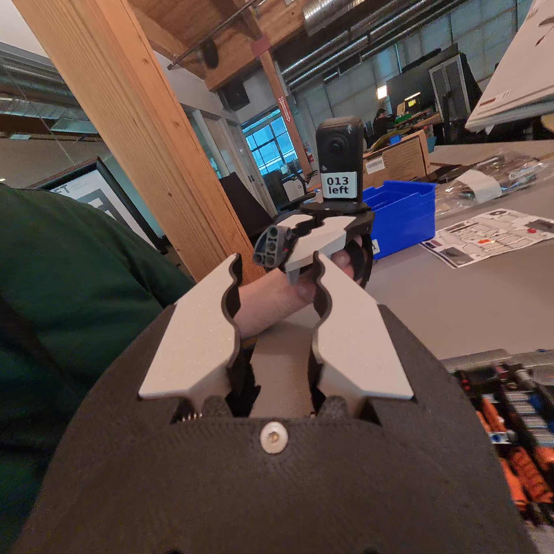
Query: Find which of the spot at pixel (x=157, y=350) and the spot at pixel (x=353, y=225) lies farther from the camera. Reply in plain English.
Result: the spot at pixel (x=353, y=225)
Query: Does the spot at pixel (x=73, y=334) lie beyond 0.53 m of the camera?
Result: no
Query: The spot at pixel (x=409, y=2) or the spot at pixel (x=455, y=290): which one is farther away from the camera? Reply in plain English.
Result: The spot at pixel (x=409, y=2) is the farther one.
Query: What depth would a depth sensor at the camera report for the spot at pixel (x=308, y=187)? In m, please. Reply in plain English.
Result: I'd estimate 1.831 m.
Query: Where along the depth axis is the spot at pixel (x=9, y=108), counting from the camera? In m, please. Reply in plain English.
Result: It's roughly 2.217 m from the lens.
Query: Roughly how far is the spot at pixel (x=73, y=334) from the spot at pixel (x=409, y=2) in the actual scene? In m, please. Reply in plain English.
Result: 6.811 m or so.
